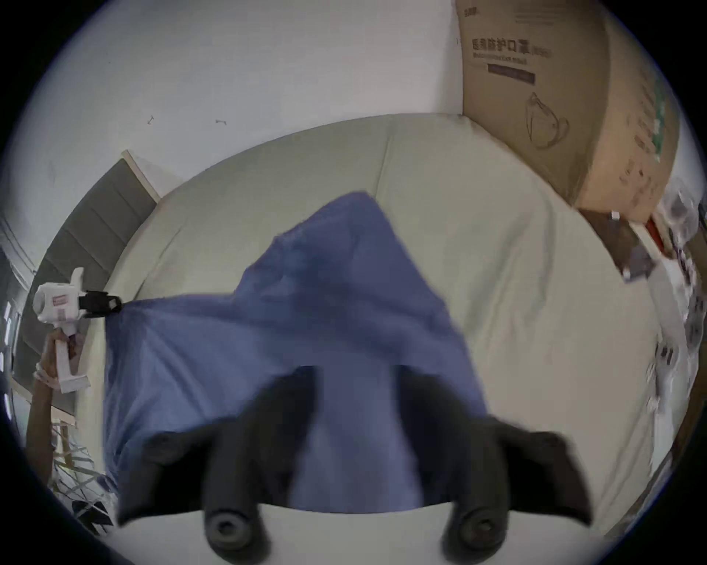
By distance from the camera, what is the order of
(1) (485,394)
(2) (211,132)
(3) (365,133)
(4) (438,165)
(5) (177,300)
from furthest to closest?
1. (2) (211,132)
2. (3) (365,133)
3. (4) (438,165)
4. (5) (177,300)
5. (1) (485,394)

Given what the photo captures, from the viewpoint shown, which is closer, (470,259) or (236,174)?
(470,259)

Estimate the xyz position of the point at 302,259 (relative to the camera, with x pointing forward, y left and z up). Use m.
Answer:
(0.237, 0.059, 0.027)

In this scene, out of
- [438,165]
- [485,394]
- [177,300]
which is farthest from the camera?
[438,165]

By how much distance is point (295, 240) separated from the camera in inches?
10.03

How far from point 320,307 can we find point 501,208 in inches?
11.29

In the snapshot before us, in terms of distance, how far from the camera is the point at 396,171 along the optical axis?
1.081ft

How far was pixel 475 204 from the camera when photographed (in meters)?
0.26

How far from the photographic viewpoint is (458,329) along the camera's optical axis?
0.564 feet

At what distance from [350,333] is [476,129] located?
26.21 inches

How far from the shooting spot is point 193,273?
0.29 metres

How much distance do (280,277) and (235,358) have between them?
0.10 meters

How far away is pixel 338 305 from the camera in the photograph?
199 millimetres

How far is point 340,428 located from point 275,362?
3.27 inches

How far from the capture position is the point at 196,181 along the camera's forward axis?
0.62 metres

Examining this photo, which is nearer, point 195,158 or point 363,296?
point 363,296

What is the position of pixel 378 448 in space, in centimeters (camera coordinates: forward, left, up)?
(12.7, -1.9, -12.7)

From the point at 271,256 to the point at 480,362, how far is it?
0.850 feet

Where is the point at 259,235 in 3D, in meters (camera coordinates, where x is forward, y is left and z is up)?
(0.298, 0.145, 0.074)

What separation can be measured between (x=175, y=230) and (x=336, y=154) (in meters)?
0.47

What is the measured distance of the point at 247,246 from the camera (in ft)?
0.95

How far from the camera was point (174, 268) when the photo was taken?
0.31 m

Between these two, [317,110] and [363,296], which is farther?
[317,110]
